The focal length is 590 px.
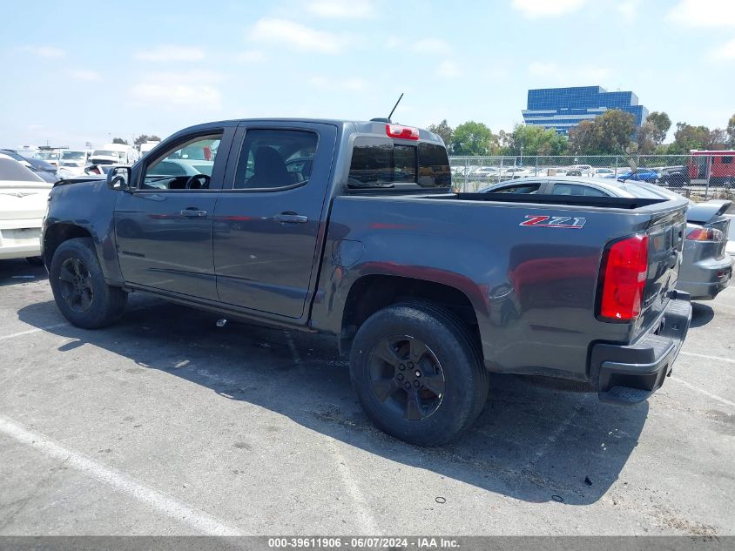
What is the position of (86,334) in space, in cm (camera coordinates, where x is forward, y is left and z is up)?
(572, 274, -58)

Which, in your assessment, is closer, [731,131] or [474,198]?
[474,198]

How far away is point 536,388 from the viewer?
4800 mm

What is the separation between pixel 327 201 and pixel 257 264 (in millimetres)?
762

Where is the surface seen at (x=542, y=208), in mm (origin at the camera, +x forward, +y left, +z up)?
(3130, -937, 358)

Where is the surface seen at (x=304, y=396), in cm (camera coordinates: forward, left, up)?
(443, 48, -92)

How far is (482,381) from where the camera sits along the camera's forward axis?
352 cm

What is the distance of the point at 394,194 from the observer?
4.73m

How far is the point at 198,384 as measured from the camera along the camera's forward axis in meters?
4.60

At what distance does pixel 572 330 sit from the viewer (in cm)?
310

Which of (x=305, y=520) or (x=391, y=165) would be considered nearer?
(x=305, y=520)

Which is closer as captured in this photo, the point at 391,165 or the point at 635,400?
the point at 635,400

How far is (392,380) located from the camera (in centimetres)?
375

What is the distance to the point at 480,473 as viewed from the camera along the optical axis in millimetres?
3406

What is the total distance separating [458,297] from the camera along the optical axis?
3668 mm

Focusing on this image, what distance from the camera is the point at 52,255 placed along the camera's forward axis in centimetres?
616

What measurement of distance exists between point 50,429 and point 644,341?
367 cm

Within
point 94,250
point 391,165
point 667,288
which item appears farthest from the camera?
point 94,250

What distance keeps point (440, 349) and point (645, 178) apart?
2155cm

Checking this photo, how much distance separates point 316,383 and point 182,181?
86.9 inches

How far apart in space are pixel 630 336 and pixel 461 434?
118 centimetres

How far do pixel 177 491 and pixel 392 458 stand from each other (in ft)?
4.08

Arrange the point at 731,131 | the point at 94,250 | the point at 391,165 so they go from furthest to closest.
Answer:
1. the point at 731,131
2. the point at 94,250
3. the point at 391,165
